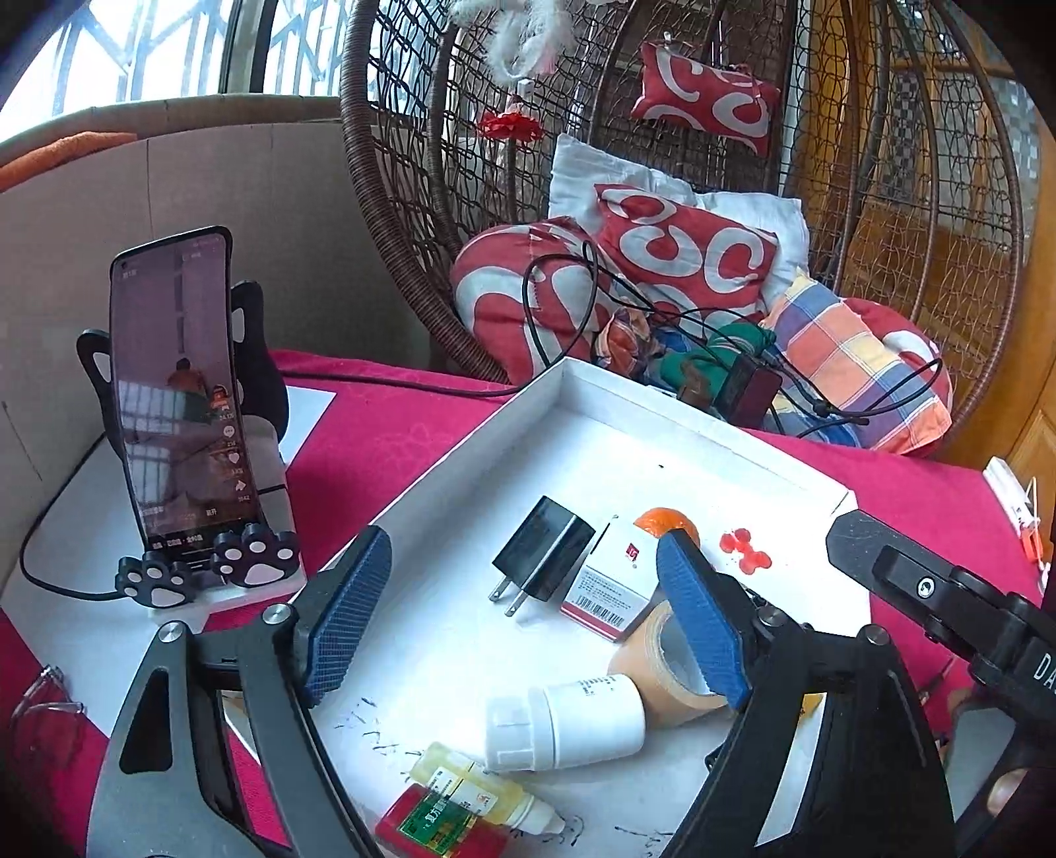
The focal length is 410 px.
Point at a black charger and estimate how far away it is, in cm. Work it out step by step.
Location: (541, 558)
Endpoints: (509, 540), (562, 581)
Size in the image = √((562 - 509)² + (581 - 540)²) = 67 px
Actual size ≈ 3.2 cm
Depth = focal length × actual size / size in the image = 410 × 3.2 / 67 = 19.6 cm
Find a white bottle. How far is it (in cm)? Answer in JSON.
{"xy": [567, 723], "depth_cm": 11.6}
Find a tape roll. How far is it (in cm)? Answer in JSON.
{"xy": [660, 667], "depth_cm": 12.3}
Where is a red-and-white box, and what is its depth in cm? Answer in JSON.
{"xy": [607, 588], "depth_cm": 15.4}
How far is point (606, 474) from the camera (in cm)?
26.8
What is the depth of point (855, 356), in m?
0.415
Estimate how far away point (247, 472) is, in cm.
15.5
